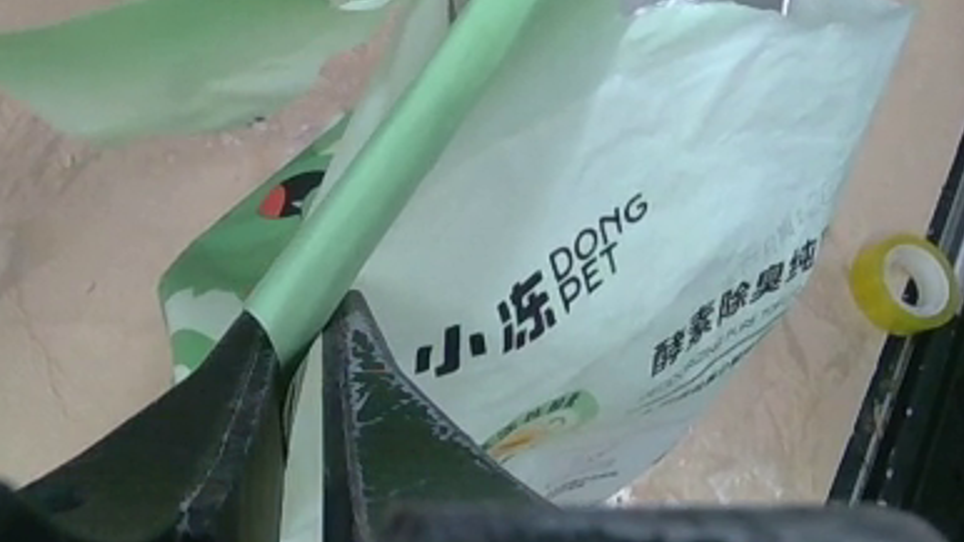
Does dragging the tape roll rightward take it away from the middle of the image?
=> Yes
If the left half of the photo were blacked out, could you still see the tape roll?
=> Yes
